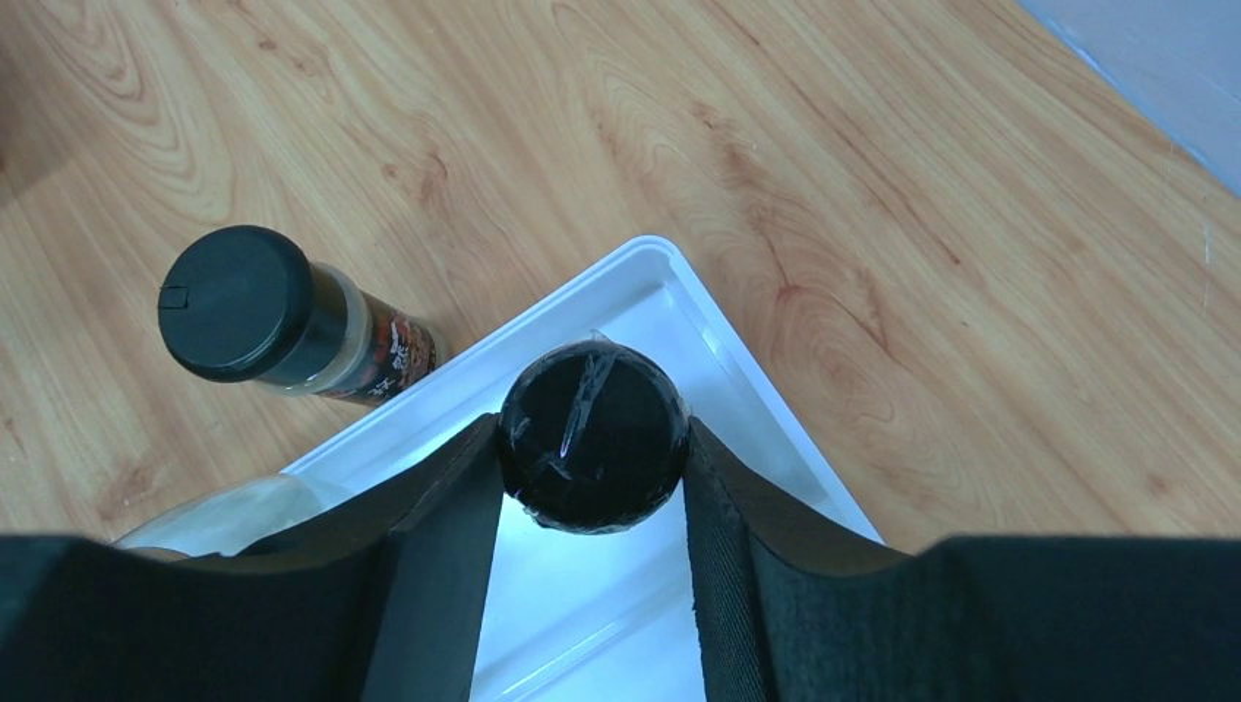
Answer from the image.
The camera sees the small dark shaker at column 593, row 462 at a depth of 12.8 cm.
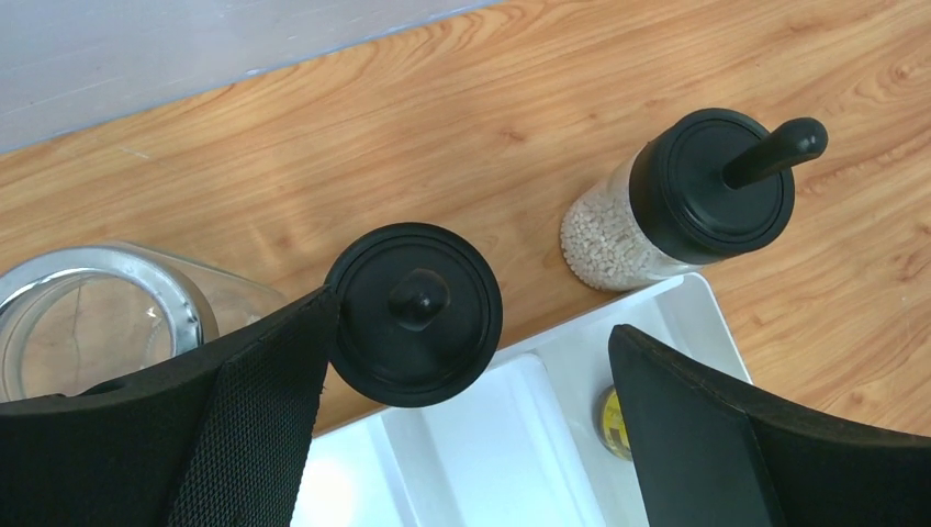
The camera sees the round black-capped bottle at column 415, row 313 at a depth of 12.0 cm.
